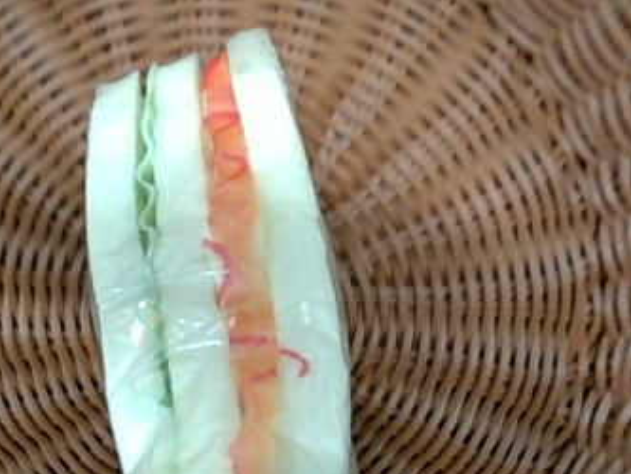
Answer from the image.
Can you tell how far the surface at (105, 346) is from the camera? 14.3 cm
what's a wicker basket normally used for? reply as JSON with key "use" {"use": "holding or carrying items"}
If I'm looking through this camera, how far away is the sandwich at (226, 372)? 13.7 cm
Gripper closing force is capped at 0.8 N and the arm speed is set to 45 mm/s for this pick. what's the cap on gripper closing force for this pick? The gripper closing force is capped at 0.8 N.
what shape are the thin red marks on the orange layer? They're short, thin, mostly curved strands.
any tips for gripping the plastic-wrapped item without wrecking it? Grip it gently across its layers with low force, since it looks soft and could squash or slip in the wrap.
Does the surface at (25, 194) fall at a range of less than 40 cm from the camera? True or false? True
